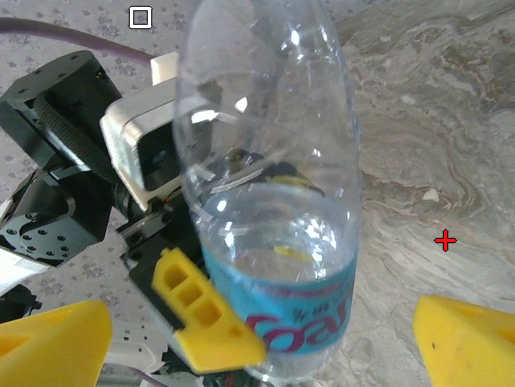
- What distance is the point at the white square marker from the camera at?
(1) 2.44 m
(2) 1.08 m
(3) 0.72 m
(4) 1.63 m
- 3
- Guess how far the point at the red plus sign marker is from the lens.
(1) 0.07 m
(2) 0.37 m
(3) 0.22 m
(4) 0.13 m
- 2
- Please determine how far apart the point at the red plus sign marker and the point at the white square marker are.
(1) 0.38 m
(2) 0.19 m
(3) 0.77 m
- 3
